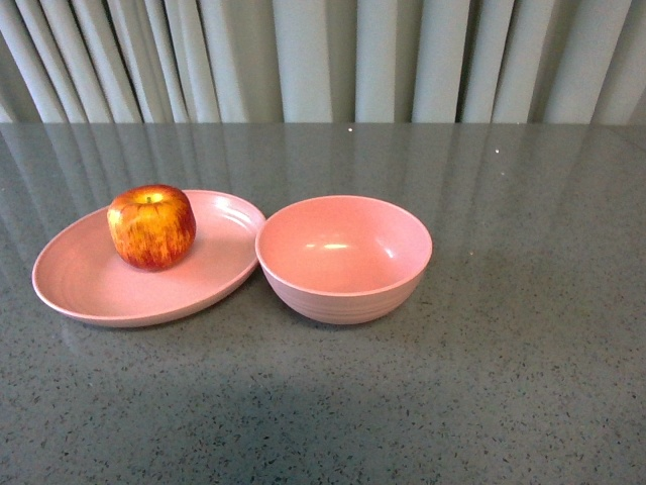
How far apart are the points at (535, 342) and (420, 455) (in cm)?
13.1
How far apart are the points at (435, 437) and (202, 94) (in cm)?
62.5
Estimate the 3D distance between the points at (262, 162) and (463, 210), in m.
0.29
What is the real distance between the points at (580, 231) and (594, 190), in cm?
12.3
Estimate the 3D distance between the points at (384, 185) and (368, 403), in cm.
31.9
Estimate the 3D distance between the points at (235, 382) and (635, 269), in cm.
36.9
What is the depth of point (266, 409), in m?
0.25
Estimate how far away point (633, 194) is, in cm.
48.6
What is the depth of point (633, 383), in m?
0.26
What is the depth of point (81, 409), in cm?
24.7
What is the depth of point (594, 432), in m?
0.23
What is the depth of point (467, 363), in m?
0.28
